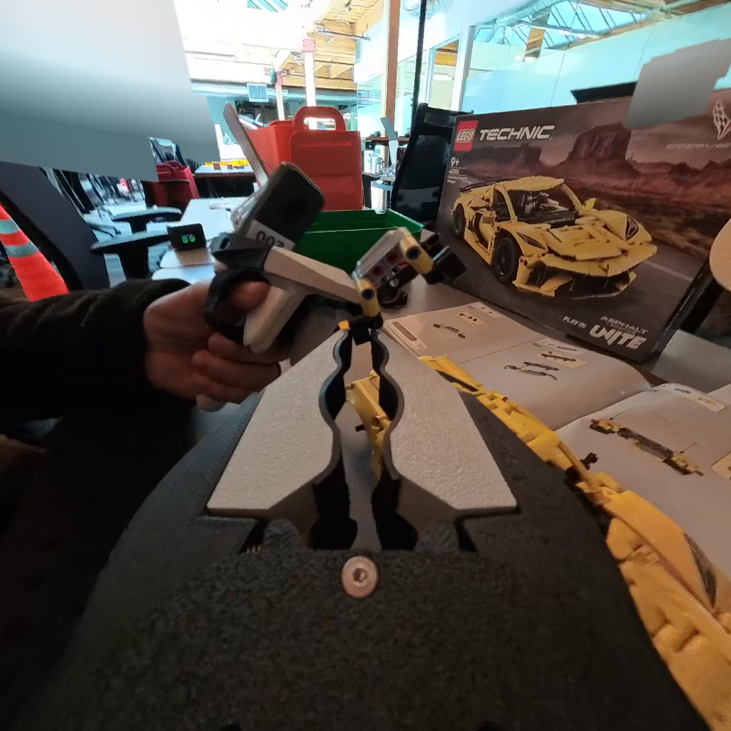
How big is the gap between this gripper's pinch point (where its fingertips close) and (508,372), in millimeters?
255

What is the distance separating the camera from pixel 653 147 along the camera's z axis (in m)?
0.317

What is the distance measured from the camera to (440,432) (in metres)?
0.081

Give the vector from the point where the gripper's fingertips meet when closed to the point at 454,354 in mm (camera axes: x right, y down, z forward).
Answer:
(114, 1, 237)

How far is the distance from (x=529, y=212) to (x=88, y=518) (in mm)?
567

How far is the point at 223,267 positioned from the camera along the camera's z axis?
229 mm

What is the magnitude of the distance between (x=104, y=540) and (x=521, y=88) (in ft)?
19.509

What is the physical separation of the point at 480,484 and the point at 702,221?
0.420m

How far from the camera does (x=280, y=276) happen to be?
16.4 centimetres

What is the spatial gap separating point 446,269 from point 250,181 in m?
3.198

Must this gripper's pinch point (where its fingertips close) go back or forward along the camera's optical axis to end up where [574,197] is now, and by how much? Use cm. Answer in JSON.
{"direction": "forward", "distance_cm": 23.3}

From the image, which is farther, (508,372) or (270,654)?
(508,372)

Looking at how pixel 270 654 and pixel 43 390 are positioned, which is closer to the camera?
pixel 270 654

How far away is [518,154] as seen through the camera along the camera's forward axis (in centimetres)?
42.9

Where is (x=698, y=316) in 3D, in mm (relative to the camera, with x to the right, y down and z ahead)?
(1395, -205, 1287)

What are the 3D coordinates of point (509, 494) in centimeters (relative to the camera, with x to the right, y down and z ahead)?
(3.1, 2.8, 6.6)

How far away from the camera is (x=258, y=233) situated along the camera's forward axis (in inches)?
9.93

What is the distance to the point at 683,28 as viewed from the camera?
2796 millimetres

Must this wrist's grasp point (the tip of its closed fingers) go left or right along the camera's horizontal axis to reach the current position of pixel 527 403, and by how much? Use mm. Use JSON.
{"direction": "right", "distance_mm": 157}

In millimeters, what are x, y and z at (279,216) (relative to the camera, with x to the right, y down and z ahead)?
(-71, -123, 252)

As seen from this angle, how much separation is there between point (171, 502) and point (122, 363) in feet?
0.741

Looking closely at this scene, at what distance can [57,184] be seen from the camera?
8.600ft

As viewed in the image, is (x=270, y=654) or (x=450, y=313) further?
(x=450, y=313)

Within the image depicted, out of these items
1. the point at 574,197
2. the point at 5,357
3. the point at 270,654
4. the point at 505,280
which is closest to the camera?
the point at 270,654

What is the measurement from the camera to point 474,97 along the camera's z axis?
15.672ft

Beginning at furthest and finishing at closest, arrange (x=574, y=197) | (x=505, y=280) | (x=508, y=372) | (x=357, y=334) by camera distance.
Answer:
(x=505, y=280) → (x=574, y=197) → (x=508, y=372) → (x=357, y=334)

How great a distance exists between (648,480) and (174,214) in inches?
61.62
